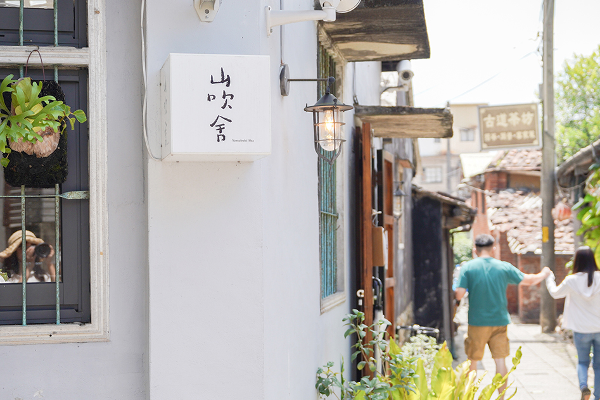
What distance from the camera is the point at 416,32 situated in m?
5.29

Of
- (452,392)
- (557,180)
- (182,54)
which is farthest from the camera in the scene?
(557,180)

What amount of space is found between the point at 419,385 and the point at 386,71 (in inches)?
276

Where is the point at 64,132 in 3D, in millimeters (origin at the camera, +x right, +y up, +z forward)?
(-1063, 306, 3675)

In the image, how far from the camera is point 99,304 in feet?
12.3

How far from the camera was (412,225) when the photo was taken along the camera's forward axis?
15.4 m

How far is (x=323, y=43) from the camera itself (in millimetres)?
5445

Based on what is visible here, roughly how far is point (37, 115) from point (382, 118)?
3393mm

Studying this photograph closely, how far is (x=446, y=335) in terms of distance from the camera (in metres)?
15.0

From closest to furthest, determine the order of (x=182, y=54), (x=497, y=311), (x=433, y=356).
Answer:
1. (x=182, y=54)
2. (x=433, y=356)
3. (x=497, y=311)

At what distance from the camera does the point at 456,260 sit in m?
34.8

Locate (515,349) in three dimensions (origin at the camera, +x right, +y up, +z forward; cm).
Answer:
(427, -296, 1541)

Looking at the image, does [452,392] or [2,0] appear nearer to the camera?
[2,0]

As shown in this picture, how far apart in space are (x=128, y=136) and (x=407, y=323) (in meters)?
10.7

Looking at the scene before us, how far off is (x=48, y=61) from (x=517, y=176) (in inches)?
1004

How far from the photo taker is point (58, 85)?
3755mm

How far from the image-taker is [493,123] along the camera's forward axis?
625 inches

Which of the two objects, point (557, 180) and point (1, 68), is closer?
point (1, 68)

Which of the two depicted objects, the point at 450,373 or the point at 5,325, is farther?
the point at 450,373

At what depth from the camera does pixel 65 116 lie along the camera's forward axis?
3.64 m

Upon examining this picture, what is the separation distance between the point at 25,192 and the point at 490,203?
80.8 feet

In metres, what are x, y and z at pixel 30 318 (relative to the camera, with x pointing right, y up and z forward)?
(-1.25, -0.55, 3.80)

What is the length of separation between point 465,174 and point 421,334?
28.9 meters
